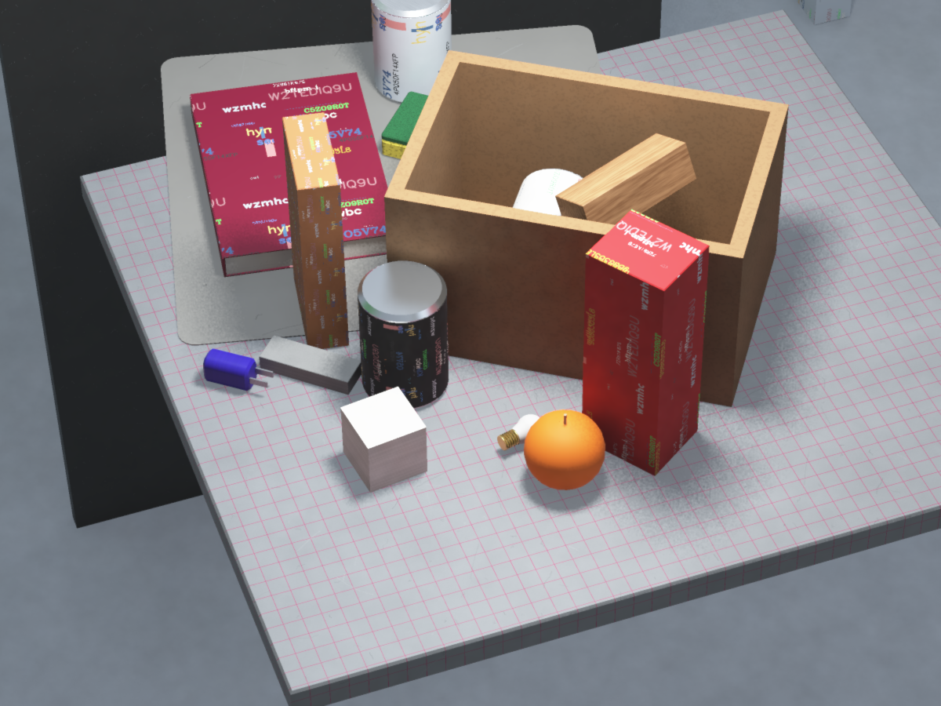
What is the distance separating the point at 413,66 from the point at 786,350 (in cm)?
46.7

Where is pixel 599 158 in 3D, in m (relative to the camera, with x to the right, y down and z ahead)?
(0.113, -0.171, 2.522)

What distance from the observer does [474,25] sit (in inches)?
122.59

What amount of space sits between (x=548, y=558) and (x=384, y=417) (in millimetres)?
178

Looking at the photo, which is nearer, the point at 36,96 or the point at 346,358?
the point at 346,358

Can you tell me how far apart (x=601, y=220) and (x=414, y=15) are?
351 mm

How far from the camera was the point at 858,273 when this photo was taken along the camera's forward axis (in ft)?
8.341

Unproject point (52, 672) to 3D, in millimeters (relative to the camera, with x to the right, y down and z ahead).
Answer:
(-474, 363, 3263)

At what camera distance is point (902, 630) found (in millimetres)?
3295

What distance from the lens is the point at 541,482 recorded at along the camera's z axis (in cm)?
234.1

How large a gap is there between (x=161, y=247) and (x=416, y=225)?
0.307 metres

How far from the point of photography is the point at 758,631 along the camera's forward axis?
3.296 m

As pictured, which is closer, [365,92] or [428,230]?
[428,230]

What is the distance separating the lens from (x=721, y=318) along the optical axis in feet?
7.731

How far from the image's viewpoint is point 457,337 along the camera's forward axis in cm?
245.3

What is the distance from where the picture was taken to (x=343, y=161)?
2.621 meters

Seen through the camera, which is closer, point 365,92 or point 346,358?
point 346,358
